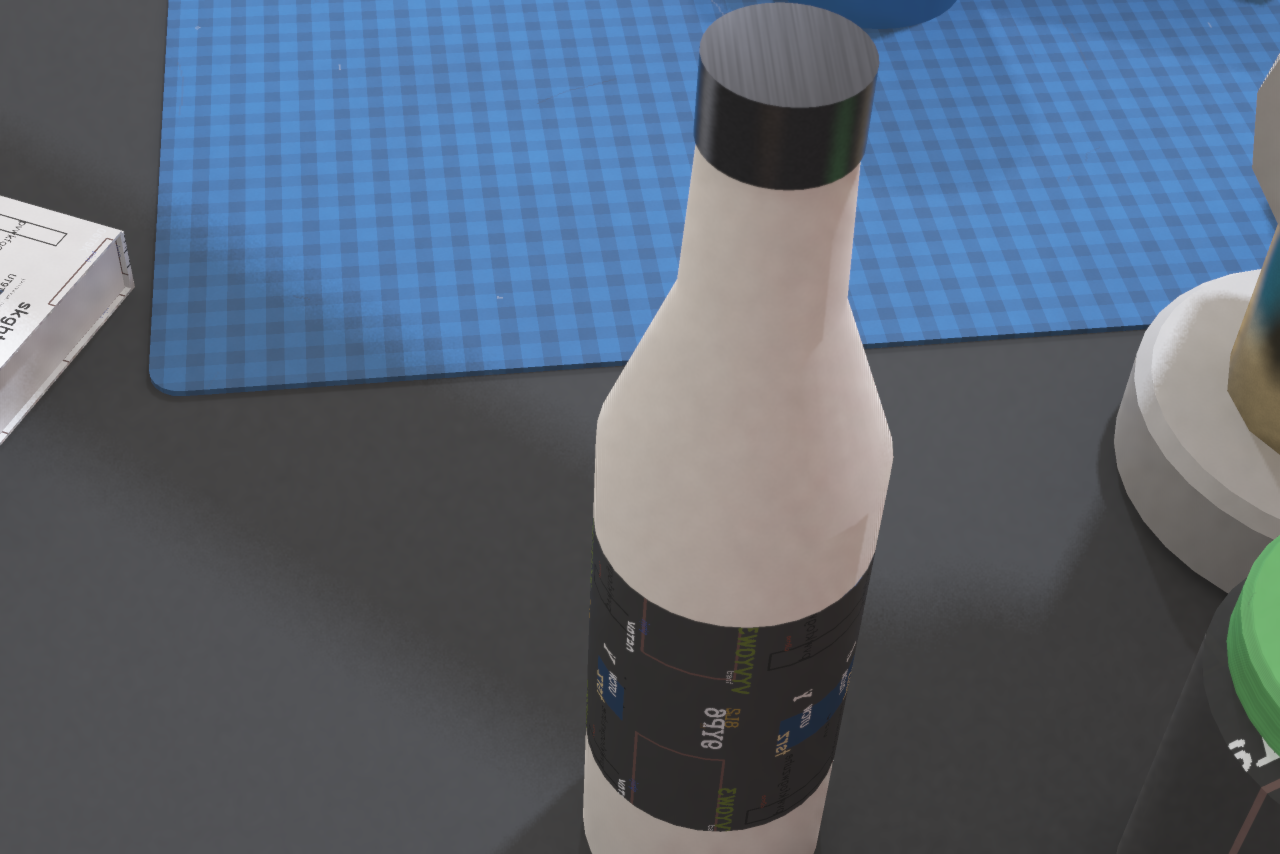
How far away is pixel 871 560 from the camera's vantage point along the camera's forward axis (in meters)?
0.392

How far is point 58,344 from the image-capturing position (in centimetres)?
57.9

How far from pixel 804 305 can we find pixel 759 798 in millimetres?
137

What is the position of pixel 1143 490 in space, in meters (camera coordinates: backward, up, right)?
(-0.549, -0.018, 0.146)

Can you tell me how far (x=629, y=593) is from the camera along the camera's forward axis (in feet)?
1.266

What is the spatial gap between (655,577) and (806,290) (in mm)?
73

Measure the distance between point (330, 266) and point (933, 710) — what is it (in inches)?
9.70

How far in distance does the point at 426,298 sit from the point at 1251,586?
299mm

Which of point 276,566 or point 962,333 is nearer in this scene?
point 276,566

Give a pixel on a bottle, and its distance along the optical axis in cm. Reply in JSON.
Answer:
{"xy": [741, 468], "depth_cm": 35.4}

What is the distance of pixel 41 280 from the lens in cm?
57.5

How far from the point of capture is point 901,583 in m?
0.537

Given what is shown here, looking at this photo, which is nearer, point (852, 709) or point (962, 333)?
point (852, 709)

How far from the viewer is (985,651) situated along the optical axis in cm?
52.2

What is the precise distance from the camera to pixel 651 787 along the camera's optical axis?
0.426 m

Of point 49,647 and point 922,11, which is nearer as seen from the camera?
point 49,647

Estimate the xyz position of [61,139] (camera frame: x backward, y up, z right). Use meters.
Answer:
(-0.662, 0.100, -0.202)

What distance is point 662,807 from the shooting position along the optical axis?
16.92 inches
